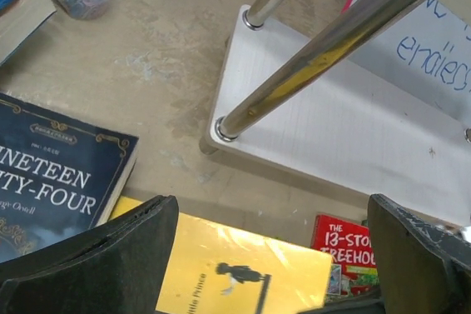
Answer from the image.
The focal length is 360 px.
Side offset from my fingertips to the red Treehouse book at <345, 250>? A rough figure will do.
right by 8 centimetres
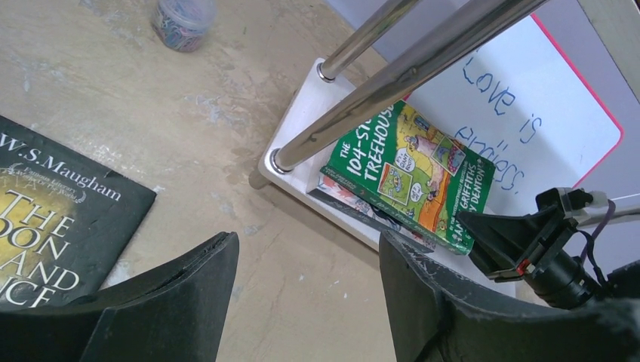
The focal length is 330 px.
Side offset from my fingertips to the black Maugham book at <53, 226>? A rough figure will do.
left by 21 centimetres
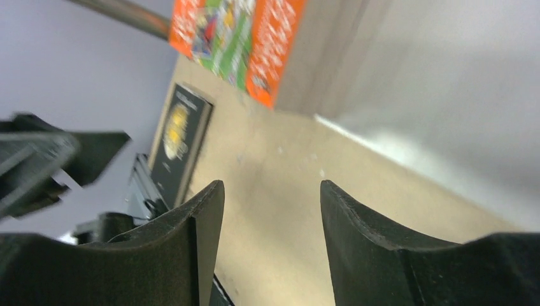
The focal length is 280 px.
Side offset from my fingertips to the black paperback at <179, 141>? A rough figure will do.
left by 18 centimetres
